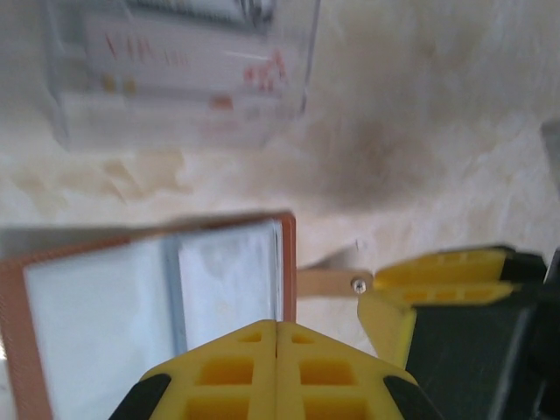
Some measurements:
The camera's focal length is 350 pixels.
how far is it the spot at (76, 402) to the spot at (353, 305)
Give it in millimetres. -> Approximately 192 millimetres.
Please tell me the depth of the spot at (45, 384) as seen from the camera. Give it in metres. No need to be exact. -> About 0.16 metres from the camera.
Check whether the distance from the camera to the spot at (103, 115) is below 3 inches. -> No
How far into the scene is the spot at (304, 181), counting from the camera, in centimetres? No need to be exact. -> The camera is 22 centimetres from the spot at (304, 181).
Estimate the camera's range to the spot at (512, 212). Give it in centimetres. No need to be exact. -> Somewhere near 35 centimetres.
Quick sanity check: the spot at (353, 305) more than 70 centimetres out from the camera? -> No
